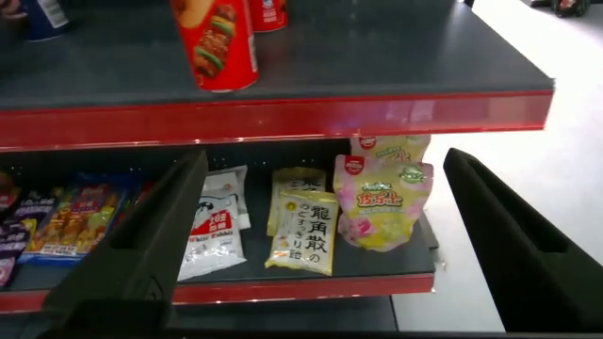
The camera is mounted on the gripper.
Question: between point <484, 128> and point <560, 199> which is further from camera
Options: point <484, 128> | point <560, 199>
Answer: point <560, 199>

Question: Can you tell if point <187, 139> is closer to the camera than point <300, 309>?
Options: Yes | No
Answer: Yes

Question: What's the as-the-crow-flies distance from point <300, 309> to point <527, 264>?
Options: 0.955 m | 1.829 m | 0.499 m
Answer: 0.955 m

